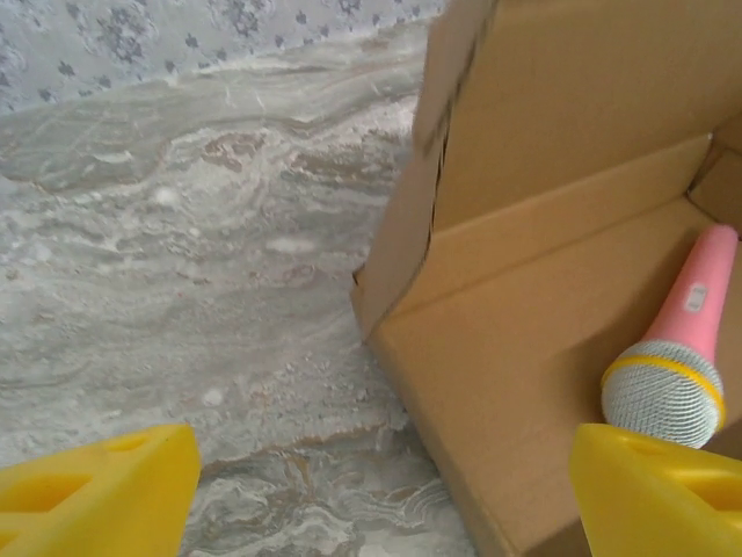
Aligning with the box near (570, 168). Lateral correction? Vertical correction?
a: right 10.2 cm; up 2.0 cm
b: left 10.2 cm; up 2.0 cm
a
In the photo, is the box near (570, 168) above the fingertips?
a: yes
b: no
a
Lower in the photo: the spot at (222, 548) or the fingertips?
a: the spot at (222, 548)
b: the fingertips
a
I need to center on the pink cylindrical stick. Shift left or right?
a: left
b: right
b
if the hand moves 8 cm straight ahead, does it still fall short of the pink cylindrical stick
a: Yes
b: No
a
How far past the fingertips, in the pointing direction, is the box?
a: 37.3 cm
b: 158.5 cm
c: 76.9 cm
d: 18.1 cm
d
